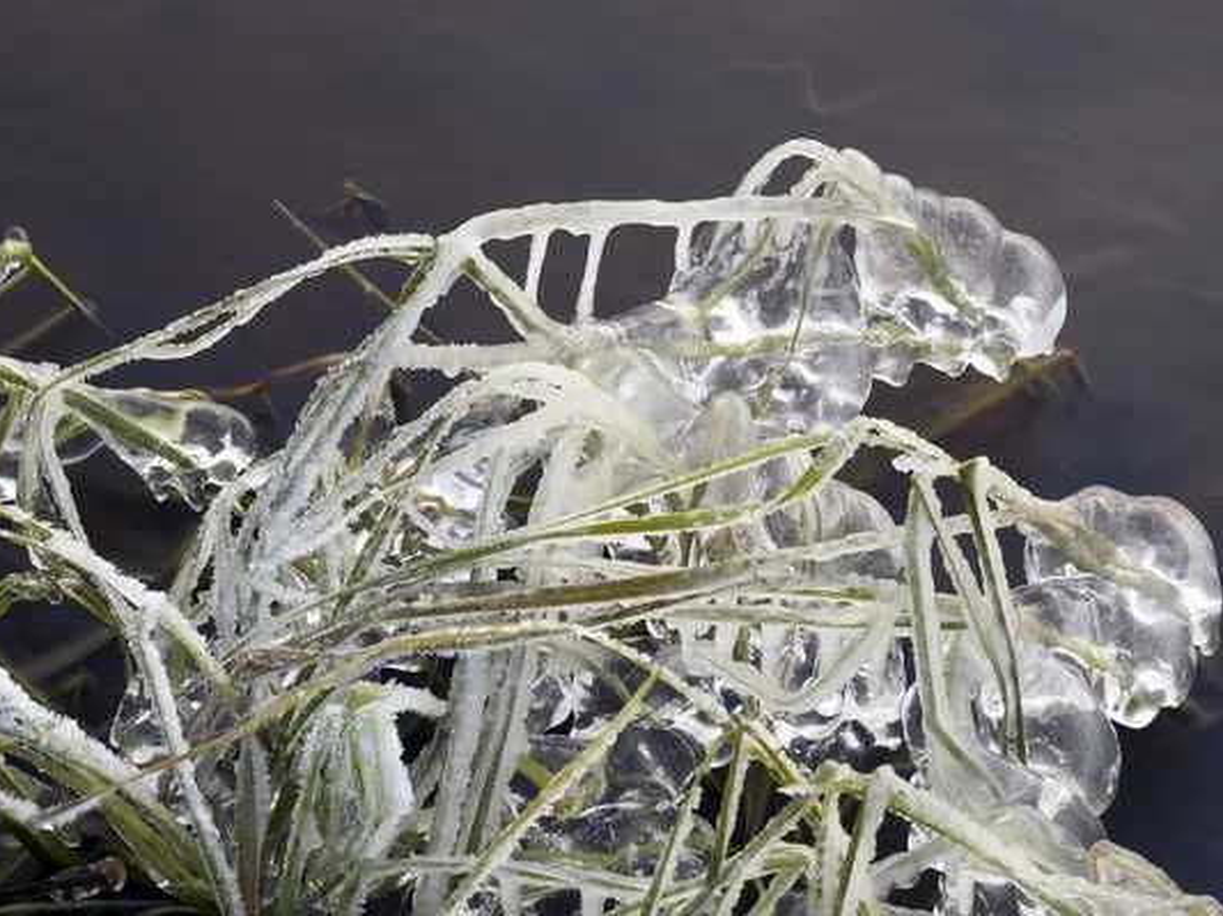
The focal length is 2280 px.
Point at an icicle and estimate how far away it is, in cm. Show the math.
Pixel: (590, 278)
Opposite edges: (581, 322), (600, 233)
Size in the image = √((600 - 581)² + (322 - 233)²) = 91 px
Actual size ≈ 2.3 cm
Distance from the camera = focal length × actual size / size in the image = 2280 × 2.3 / 91 = 57.6 cm
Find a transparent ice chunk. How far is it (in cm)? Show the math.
Pixel: (957, 288)
Opposite edges: (859, 235), (1054, 340)
Size in the image = √((1054 - 859)² + (340 - 235)²) = 221 px
Actual size ≈ 6.5 cm
Distance from the camera = focal length × actual size / size in the image = 2280 × 6.5 / 221 = 67.1 cm
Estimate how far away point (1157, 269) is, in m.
0.726
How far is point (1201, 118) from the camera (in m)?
0.780
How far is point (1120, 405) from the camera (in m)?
0.681
